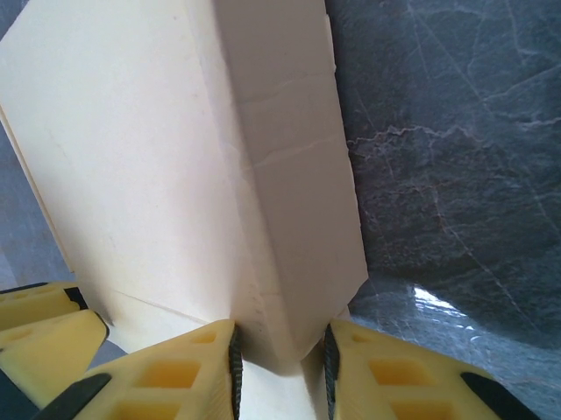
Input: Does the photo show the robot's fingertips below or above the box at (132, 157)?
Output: Below.
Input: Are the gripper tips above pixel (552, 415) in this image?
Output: Yes.
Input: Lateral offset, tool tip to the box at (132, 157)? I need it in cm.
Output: 4.2 cm left.
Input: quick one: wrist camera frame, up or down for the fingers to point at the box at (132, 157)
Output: Up.
